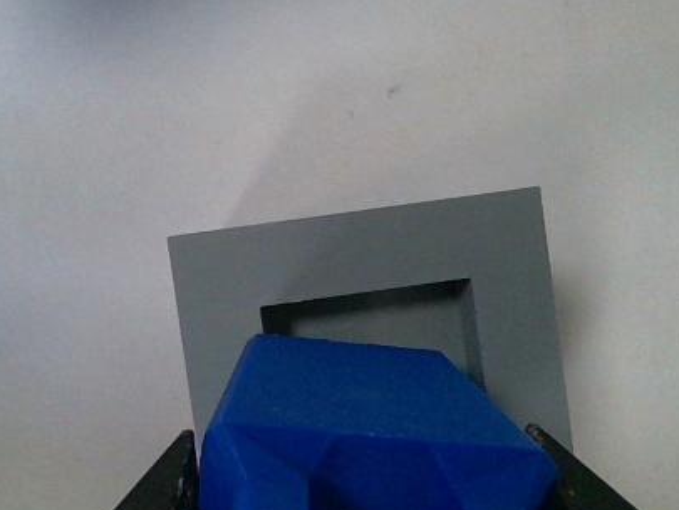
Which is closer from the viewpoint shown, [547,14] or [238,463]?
[238,463]

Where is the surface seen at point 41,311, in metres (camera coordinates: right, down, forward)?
(-0.108, 0.020, 0.234)

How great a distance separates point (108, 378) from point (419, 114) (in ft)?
0.488

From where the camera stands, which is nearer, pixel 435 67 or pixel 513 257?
pixel 513 257

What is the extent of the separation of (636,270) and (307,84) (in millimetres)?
139

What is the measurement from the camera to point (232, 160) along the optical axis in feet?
0.800

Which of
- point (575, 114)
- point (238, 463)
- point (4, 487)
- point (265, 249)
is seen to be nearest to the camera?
point (238, 463)

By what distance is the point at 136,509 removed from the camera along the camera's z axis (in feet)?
0.239

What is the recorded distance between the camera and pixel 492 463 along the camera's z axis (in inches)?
3.26

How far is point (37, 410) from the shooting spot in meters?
0.231

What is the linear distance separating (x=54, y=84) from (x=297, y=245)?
138 millimetres

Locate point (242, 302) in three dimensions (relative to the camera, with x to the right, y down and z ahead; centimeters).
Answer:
(-2.3, 1.1, 15.6)

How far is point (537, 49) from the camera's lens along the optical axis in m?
0.256

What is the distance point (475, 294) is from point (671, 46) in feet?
0.517

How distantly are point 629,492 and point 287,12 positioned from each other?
0.721 ft

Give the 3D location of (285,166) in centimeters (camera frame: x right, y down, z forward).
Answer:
(-2.0, -3.2, 24.5)

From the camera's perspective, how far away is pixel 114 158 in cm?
24.0

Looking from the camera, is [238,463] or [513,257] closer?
[238,463]

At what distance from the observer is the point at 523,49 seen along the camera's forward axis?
0.837 ft

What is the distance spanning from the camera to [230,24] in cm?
24.8

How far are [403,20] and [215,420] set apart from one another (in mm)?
205

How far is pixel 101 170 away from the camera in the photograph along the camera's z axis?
0.239 meters

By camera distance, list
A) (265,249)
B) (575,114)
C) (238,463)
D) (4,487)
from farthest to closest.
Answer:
1. (575,114)
2. (4,487)
3. (265,249)
4. (238,463)
